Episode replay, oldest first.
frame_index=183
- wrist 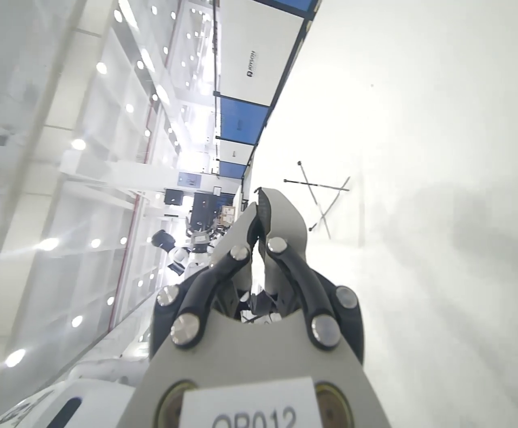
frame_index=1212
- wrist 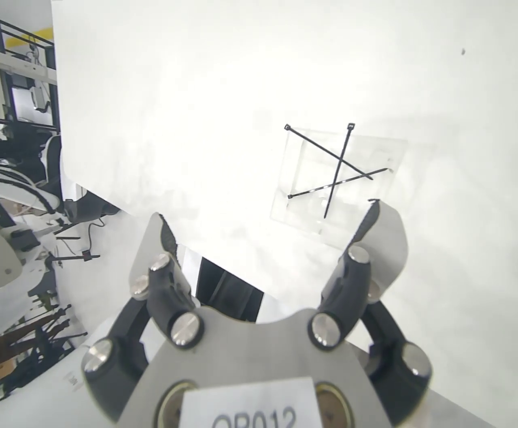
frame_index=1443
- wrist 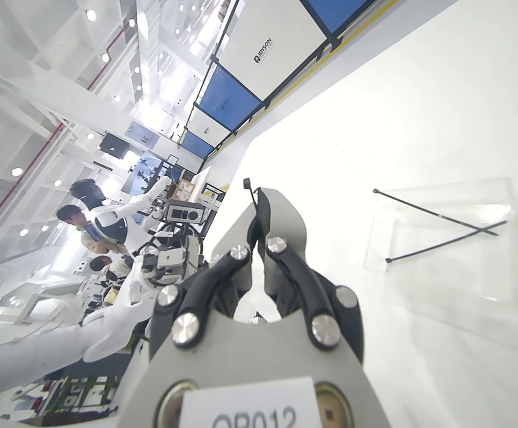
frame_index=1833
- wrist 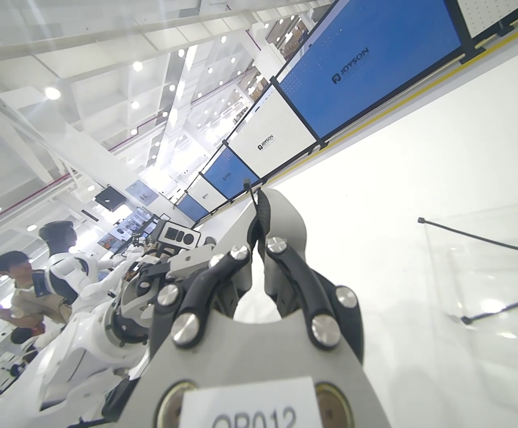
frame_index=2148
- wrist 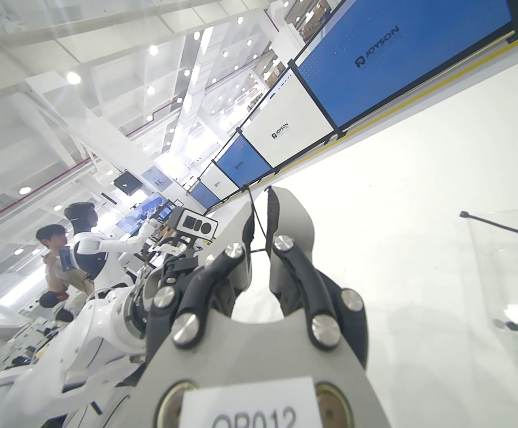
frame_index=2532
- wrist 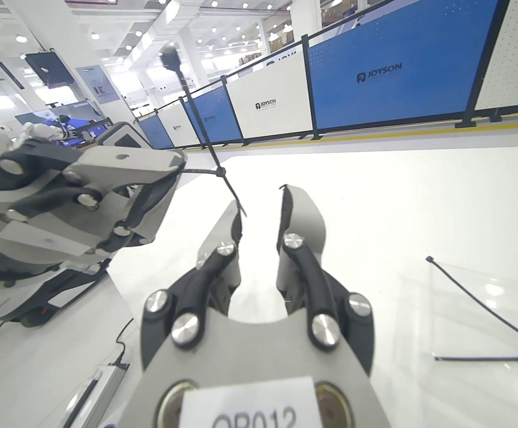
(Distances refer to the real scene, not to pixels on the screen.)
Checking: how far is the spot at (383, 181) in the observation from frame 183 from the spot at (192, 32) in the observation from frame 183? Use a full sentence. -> Measured point to point, the spot at (383, 181) in the observation from frame 183 and the spot at (192, 32) in the observation from frame 183 are 9.59 m apart.
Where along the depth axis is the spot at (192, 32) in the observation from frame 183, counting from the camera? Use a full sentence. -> Seen from the camera, the spot at (192, 32) in the observation from frame 183 lies at a depth of 6.76 m.
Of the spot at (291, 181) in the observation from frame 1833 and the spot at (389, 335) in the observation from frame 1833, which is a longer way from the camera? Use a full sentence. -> Of the spot at (291, 181) in the observation from frame 1833 and the spot at (389, 335) in the observation from frame 1833, the more distant from the viewpoint is the spot at (291, 181) in the observation from frame 1833.
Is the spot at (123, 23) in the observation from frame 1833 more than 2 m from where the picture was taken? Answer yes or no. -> yes
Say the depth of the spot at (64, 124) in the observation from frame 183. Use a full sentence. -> The image puts the spot at (64, 124) in the observation from frame 183 at a depth of 4.79 m.
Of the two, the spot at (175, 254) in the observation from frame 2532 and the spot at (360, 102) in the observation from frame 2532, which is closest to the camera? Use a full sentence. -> Looking at the spot at (175, 254) in the observation from frame 2532 and the spot at (360, 102) in the observation from frame 2532, the camera sits closer to the spot at (175, 254) in the observation from frame 2532.
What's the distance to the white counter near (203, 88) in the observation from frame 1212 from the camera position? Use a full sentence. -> The white counter near (203, 88) in the observation from frame 1212 lies at roughly 0.26 m from the camera.
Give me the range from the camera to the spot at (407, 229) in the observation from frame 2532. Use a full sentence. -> As far as I can tell, the spot at (407, 229) in the observation from frame 2532 is 0.26 m from the camera.
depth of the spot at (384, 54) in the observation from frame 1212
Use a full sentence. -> Seen from the camera, the spot at (384, 54) in the observation from frame 1212 lies at a depth of 0.16 m.
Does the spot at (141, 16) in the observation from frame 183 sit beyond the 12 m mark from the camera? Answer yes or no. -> no
